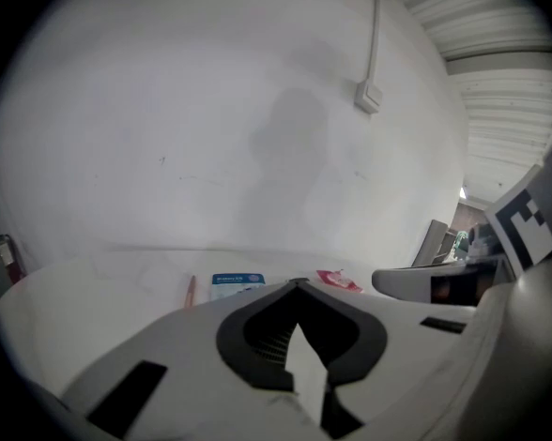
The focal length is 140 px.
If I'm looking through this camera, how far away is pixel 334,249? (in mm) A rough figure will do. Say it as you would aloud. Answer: Five hundred six millimetres.
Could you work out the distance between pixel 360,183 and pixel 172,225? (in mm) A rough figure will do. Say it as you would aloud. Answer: Six hundred one millimetres.
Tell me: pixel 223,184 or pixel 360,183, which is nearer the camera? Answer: Pixel 223,184.
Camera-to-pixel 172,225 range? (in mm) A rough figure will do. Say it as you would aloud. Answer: Three hundred thirty-two millimetres.
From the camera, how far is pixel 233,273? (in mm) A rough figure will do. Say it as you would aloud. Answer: Three hundred thirteen millimetres.
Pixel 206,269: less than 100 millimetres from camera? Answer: No.
